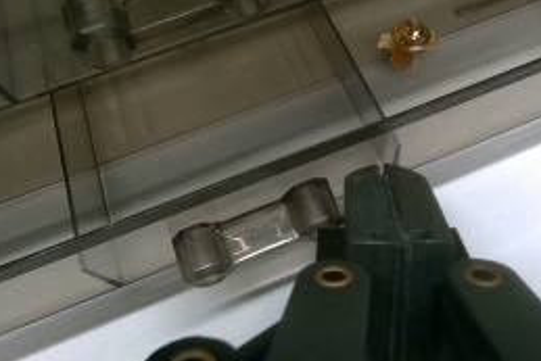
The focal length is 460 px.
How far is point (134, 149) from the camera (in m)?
0.125
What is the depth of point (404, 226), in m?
0.076
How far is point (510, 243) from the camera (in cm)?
11.3
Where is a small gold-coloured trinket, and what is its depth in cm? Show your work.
Position in the image: (404, 42)
Edges: (386, 58), (425, 26)
Apparent size = sqrt((425 - 386)^2 + (58 - 26)^2) = 50 px
Real size: about 1.6 cm
Depth = focal length * real size / apparent size = 460 * 1.6 / 50 = 14.7 cm
